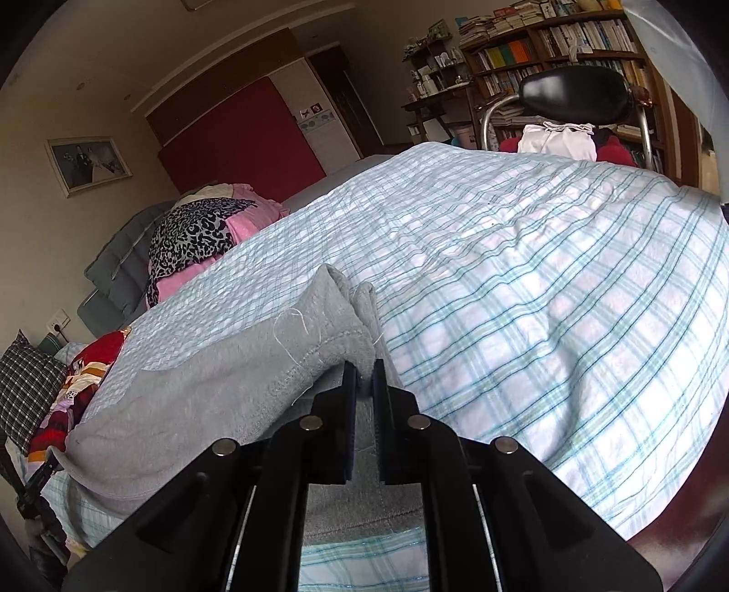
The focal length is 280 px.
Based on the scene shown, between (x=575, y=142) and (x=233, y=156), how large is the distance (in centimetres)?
363.7

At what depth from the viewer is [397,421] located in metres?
0.084

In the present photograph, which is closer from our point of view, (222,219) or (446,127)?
(222,219)

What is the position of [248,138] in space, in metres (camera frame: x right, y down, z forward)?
(-1.438, -2.023, 2.934)

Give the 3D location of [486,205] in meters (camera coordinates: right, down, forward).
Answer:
(0.168, -0.125, 0.335)

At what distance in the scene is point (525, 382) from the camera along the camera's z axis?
14.3 centimetres

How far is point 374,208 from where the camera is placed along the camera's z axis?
1.817 ft

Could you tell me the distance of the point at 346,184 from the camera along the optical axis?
0.762 metres

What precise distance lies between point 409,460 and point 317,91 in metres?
4.289

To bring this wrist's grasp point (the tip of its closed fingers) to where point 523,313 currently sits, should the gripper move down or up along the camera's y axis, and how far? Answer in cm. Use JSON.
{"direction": "up", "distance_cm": 2.5}

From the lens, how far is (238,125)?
2.831 m

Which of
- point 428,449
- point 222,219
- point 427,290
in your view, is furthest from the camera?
point 222,219

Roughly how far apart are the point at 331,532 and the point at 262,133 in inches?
149.56

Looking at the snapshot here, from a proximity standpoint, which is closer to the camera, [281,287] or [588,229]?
[588,229]

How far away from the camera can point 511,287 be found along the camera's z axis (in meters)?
0.196

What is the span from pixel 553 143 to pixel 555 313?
2.075 ft

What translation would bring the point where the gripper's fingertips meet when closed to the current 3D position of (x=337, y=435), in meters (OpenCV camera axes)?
(-0.009, 0.006, -0.050)

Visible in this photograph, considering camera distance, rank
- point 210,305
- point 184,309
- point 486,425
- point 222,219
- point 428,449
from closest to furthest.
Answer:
1. point 428,449
2. point 486,425
3. point 210,305
4. point 184,309
5. point 222,219

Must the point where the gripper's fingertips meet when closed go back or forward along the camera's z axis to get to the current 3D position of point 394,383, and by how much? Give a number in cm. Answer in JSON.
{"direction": "forward", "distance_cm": 5.0}

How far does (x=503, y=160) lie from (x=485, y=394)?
0.488 metres

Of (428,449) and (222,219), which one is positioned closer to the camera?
(428,449)

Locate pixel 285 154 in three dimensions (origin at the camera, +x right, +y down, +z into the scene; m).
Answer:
(-0.957, -1.825, 3.135)

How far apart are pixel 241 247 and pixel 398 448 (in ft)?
2.642

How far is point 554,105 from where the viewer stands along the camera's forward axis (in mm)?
604

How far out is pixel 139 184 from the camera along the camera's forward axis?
6.946ft

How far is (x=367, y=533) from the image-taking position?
0.360ft

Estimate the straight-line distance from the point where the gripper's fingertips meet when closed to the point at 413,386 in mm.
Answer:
65
